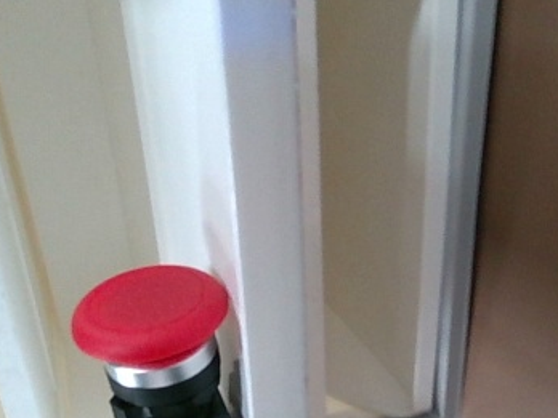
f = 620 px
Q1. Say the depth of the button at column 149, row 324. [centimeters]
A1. 17.7 cm

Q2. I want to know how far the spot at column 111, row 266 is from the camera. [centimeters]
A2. 32.5 cm

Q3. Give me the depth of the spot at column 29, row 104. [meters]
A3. 0.299 m

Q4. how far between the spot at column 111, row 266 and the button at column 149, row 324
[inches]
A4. 6.1 in

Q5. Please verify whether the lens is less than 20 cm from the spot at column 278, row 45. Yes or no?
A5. yes

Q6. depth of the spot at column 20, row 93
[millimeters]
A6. 296 mm

